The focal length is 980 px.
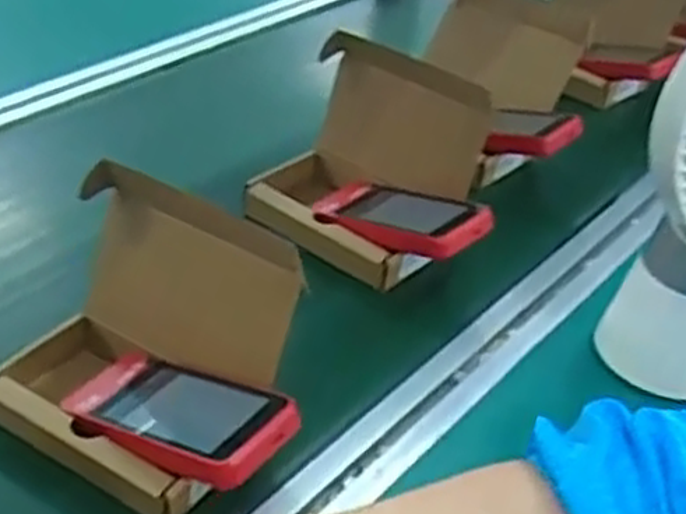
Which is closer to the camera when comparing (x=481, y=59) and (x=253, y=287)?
(x=253, y=287)

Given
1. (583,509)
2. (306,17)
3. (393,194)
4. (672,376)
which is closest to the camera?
(583,509)

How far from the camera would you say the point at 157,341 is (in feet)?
1.82

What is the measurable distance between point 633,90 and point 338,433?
0.56 metres

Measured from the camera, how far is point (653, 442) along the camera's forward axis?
1.218 feet

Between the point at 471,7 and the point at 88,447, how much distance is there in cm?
58.8

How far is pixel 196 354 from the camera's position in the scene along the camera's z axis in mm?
548

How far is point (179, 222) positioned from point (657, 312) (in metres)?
0.28

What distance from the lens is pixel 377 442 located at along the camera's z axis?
550mm

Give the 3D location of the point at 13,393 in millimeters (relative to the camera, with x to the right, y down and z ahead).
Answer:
(-178, 74, 518)

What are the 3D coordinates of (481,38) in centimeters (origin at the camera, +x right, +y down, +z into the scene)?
(12.7, -20.2, 91.7)

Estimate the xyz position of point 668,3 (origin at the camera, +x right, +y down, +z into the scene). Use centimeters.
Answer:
(34.8, -27.2, 108.3)

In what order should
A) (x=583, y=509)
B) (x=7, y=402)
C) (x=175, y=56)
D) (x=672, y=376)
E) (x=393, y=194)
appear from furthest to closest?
(x=175, y=56) > (x=393, y=194) > (x=672, y=376) > (x=7, y=402) > (x=583, y=509)

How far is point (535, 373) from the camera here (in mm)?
601

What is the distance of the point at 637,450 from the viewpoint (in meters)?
0.37

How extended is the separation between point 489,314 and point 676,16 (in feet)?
1.92

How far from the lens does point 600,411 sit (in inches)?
16.07

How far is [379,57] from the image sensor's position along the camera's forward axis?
735 millimetres

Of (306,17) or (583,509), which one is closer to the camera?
(583,509)

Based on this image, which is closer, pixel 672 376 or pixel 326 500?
pixel 326 500

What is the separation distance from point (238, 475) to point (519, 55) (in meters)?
0.56

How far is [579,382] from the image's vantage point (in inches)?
23.95

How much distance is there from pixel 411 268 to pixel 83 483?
277 mm
